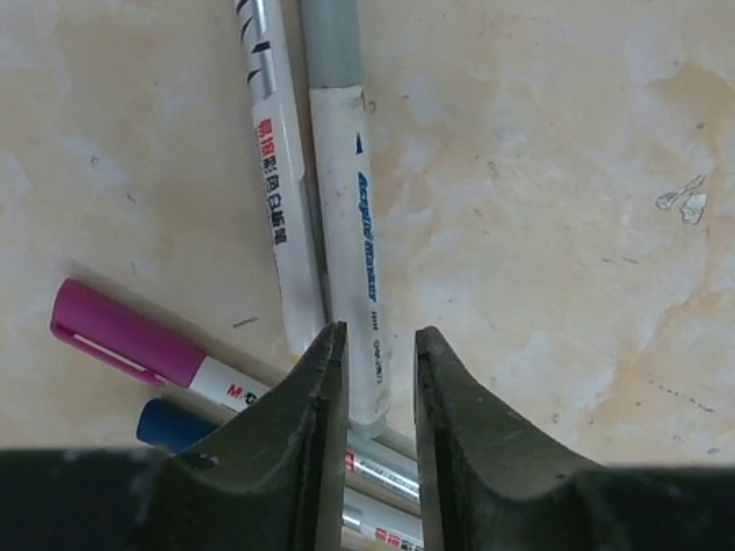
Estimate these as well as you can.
Estimate the distance between the camera and the spot at pixel (673, 193).
I'd say 15.6 centimetres.
the depth at the spot at pixel (233, 458)?
About 7.7 centimetres.
camera to the spot at pixel (591, 179) distance pls
Estimated at 15.6 centimetres.
how far apart the spot at pixel (591, 179) and the spot at pixel (233, 458)
Estimated: 11.6 centimetres.
does the camera sit more than 7 centimetres from the spot at pixel (496, 131)
(yes/no)
Yes.
Kindly provide the distance between the spot at pixel (496, 131) and the spot at pixel (673, 193).
About 4.7 centimetres, straight-line.
The spot at pixel (87, 316) closer than 10 centimetres to the lens? (yes/no)
No.
Where along the depth axis is the spot at pixel (177, 138), counting from the camera?
That's 15.8 centimetres.
